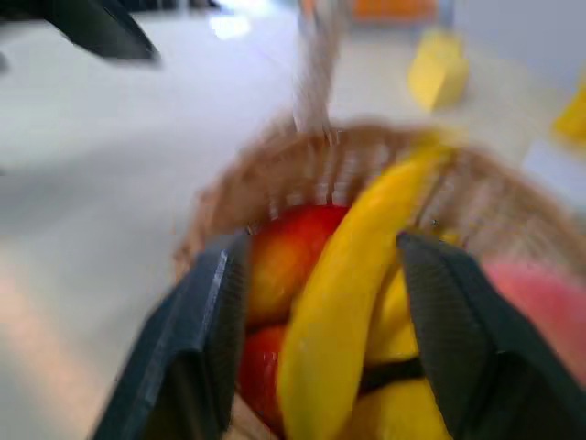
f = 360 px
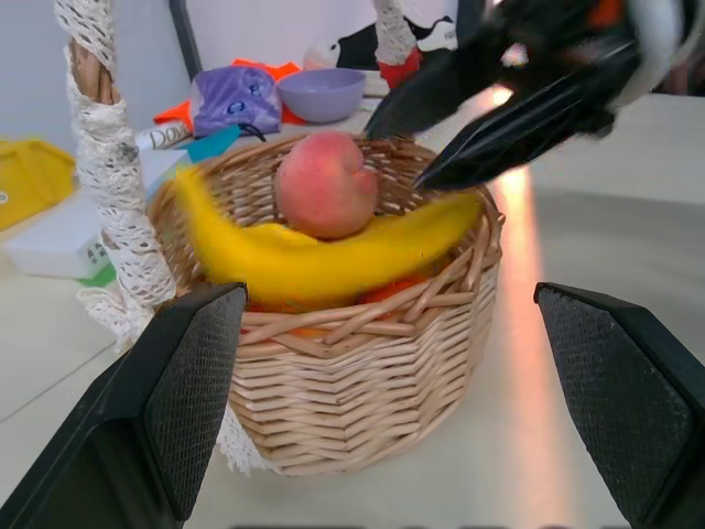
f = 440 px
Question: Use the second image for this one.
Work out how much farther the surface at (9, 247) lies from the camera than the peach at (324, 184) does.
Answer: Something like 13.3 centimetres.

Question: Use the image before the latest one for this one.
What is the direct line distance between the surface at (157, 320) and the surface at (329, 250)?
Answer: That's roughly 11.3 centimetres.

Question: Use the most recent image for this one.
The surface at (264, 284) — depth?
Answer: I'd estimate 22.2 centimetres.

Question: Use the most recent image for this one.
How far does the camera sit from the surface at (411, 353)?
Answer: That's 18.4 centimetres.

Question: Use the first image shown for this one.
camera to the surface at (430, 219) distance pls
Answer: It's about 25.0 centimetres away.

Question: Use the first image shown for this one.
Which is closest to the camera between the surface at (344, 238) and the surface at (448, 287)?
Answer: The surface at (448, 287), I think.

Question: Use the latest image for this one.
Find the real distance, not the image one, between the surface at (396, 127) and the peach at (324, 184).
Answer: Roughly 7.5 centimetres in a straight line.

